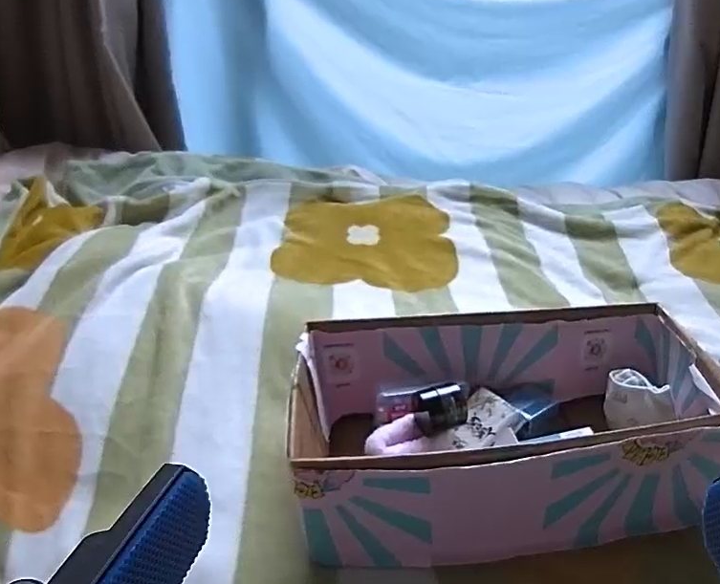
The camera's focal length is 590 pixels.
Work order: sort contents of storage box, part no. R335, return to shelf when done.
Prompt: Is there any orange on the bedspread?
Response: yes, at the left

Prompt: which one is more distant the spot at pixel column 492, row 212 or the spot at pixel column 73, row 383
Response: the spot at pixel column 492, row 212

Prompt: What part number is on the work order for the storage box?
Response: R335

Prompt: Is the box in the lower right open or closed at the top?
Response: open

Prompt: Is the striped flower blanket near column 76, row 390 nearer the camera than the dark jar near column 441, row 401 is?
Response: no

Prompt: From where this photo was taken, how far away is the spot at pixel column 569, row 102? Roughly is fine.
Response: about 117 cm

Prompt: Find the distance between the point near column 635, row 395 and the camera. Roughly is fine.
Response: about 44 cm

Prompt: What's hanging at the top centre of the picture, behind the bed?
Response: a light blue cloth

